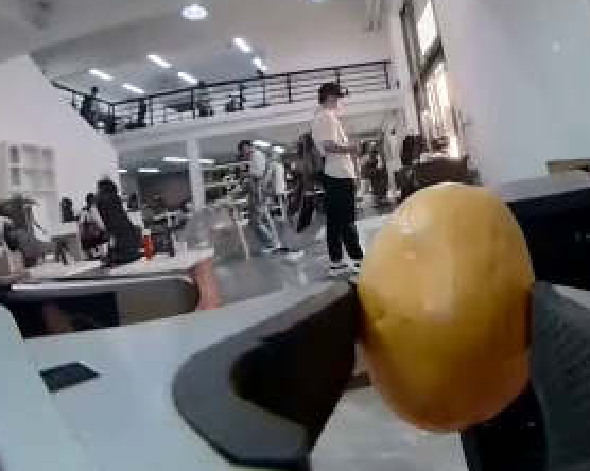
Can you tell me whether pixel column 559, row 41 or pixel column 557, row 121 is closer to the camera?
Pixel column 559, row 41

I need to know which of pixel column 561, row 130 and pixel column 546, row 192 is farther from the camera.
Pixel column 561, row 130

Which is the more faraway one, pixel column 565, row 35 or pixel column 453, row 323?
Pixel column 565, row 35

